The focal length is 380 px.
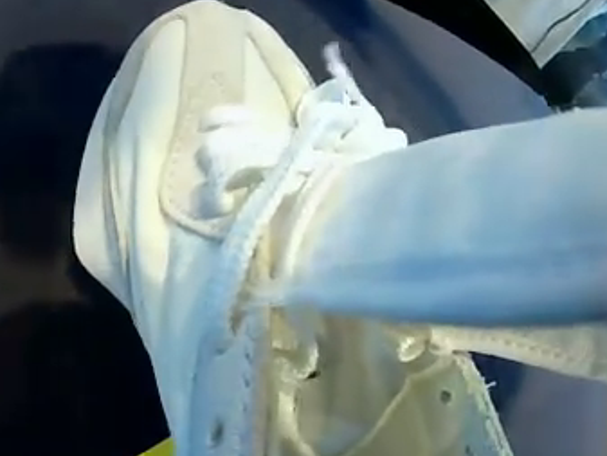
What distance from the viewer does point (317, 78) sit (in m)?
0.294

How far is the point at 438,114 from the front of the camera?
371mm

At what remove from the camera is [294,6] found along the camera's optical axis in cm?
32.9

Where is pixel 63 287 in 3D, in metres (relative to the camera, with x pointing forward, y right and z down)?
(0.154, -0.113, 0.026)

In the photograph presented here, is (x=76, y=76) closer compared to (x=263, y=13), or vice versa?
(x=76, y=76)

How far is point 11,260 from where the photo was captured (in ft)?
0.476

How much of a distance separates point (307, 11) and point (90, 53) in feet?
0.698

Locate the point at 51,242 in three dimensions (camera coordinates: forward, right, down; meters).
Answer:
(0.159, -0.123, 0.004)

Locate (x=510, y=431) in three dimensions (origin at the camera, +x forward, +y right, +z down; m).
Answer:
(0.283, 0.209, 0.171)

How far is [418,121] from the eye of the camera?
34.4 centimetres

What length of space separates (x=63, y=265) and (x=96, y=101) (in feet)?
0.345

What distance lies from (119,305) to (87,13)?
0.725ft

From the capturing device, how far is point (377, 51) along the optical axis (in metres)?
0.361

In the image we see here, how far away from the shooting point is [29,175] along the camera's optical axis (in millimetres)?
164

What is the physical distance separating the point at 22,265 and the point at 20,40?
0.168 metres

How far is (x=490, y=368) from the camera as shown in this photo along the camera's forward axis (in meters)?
0.285

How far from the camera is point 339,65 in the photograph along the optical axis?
1.029ft

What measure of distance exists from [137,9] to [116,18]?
0.069 feet

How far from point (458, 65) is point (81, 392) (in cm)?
54.6
